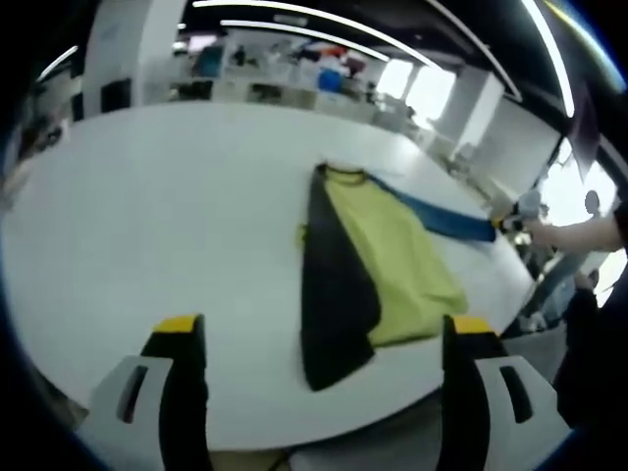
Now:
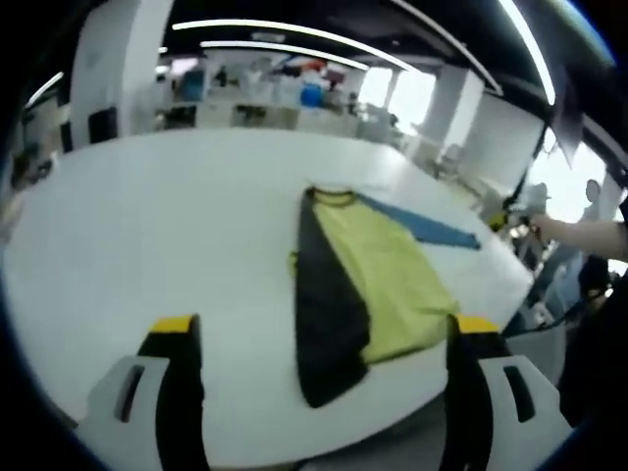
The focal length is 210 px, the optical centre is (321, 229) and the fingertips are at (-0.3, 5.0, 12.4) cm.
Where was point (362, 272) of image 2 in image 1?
[371, 251]
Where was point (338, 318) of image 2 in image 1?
[345, 295]
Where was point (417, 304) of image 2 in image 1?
[425, 290]
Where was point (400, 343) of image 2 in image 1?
[408, 328]
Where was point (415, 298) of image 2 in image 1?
[423, 284]
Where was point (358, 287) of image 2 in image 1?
[367, 265]
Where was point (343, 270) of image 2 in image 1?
[353, 247]
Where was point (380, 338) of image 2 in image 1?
[387, 320]
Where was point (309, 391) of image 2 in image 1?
[312, 373]
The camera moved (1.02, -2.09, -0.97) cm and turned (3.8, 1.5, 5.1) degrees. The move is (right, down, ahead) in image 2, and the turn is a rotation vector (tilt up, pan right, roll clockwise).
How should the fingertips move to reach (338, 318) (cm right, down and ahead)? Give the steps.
Same point in image 1: (345, 295)
Lens distortion: too large to triangulate
Depth ≈ 26.9 cm
Right of the camera ≈ 2.2 cm
Down from the camera ≈ 12.1 cm
From the fingertips = (right, down, depth) − fingertips = (2.2, 12.1, 26.9) − (-0.3, 5.0, 12.4) = (2.5, 7.1, 14.5) cm
Between the fingers? no
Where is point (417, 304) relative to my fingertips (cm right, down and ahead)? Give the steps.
Same point in image 1: (425, 290)
Lens distortion: too large to triangulate
Depth ≈ 31.2 cm
Right of the camera ≈ 16.2 cm
Down from the camera ≈ 12.7 cm
From the fingertips = (right, down, depth) − fingertips = (16.2, 12.7, 31.2) − (-0.3, 5.0, 12.4) = (16.5, 7.7, 18.8) cm
Between the fingers? no
